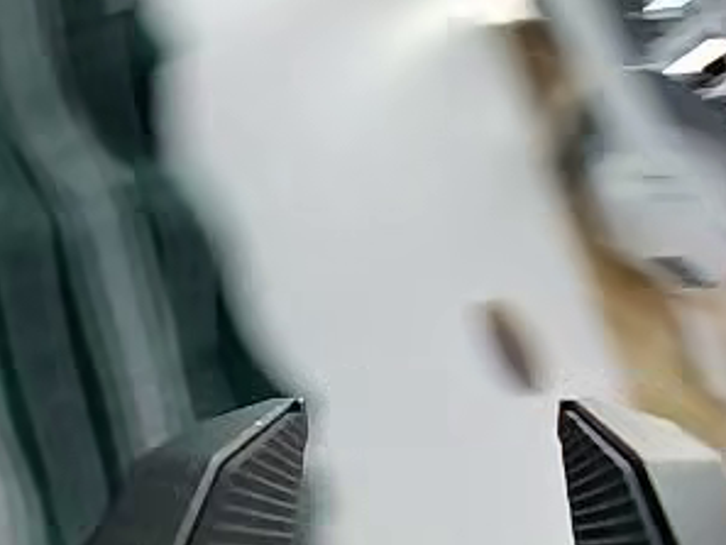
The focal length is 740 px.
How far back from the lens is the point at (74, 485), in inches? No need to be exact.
6in
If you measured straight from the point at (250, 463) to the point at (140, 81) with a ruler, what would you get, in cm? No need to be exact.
17cm
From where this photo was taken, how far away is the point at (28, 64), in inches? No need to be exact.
8in
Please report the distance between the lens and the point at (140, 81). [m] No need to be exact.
0.23m
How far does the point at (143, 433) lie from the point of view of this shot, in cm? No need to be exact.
17cm
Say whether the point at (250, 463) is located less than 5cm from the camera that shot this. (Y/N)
N
